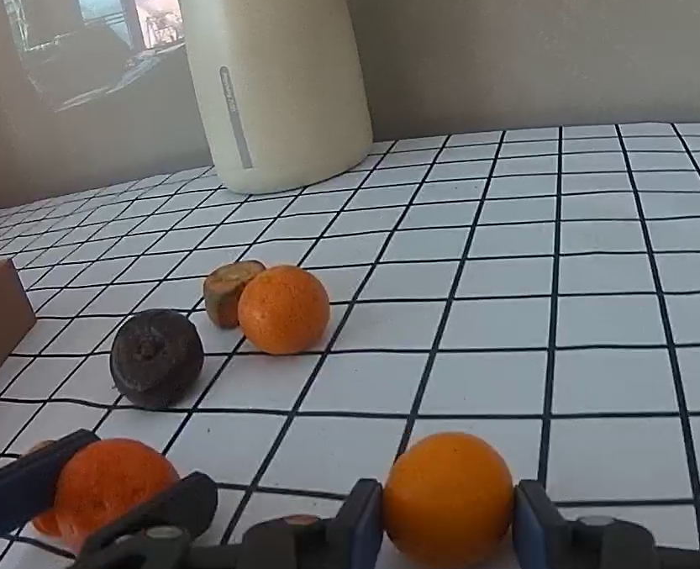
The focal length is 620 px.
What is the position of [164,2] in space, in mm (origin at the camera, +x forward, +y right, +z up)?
(582, -199, 290)

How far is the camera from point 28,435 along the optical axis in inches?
10.40

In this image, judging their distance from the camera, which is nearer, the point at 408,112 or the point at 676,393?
the point at 676,393

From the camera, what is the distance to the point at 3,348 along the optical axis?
1.123ft

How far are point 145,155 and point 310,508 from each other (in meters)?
0.57

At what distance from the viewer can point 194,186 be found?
0.56 meters

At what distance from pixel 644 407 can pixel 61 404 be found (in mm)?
259

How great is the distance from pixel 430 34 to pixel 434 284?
0.31 m

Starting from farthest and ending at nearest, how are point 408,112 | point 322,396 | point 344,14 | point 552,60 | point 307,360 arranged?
1. point 408,112
2. point 552,60
3. point 344,14
4. point 307,360
5. point 322,396

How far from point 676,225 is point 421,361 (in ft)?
0.55

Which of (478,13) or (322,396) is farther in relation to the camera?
(478,13)

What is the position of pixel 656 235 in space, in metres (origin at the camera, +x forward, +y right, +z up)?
(0.296, 0.157, 0.028)

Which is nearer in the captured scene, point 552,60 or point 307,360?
point 307,360

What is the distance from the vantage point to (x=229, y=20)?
0.43 m

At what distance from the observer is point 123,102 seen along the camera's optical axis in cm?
65.3

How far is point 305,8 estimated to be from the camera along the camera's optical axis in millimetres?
429

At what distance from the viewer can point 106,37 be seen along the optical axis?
0.62 metres

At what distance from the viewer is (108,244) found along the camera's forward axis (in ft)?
1.57

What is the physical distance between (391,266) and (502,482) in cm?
20.4

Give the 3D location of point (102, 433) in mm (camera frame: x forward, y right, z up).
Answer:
(253, -110, -61)

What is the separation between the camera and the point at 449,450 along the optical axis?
0.13 metres

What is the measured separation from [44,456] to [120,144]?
0.57 meters

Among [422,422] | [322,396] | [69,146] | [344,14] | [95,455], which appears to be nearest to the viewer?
[95,455]
